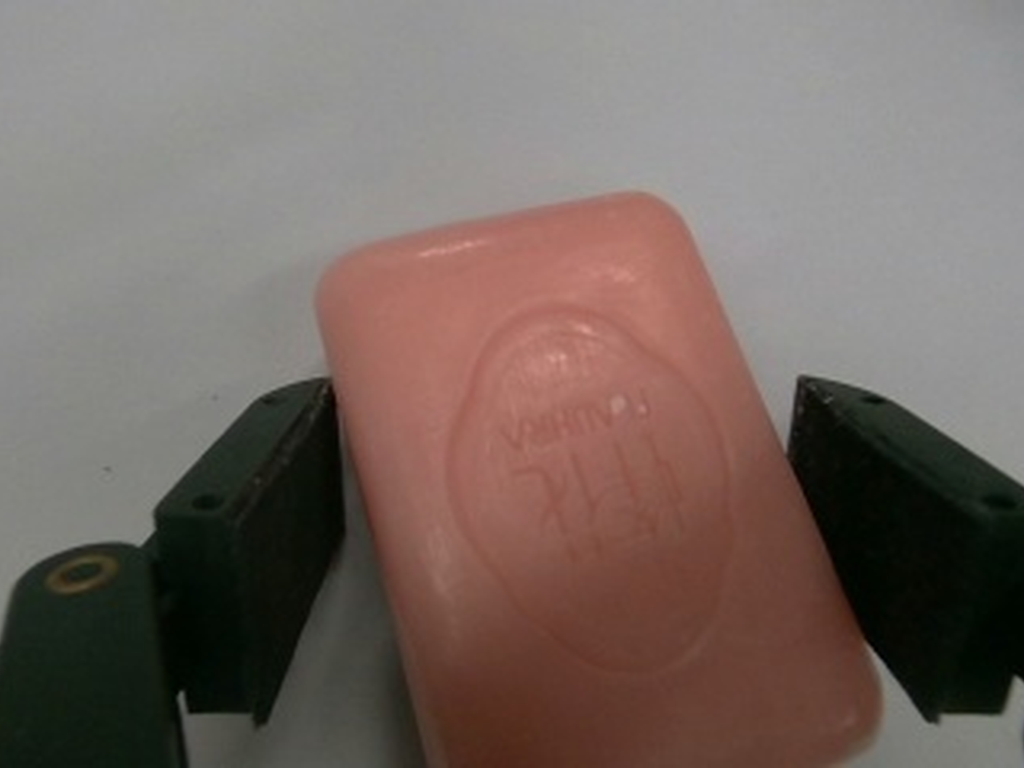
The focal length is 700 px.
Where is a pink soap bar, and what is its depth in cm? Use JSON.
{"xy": [628, 632], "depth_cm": 7.9}
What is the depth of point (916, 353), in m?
0.123
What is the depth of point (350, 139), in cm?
12.5
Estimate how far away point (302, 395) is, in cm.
8.5
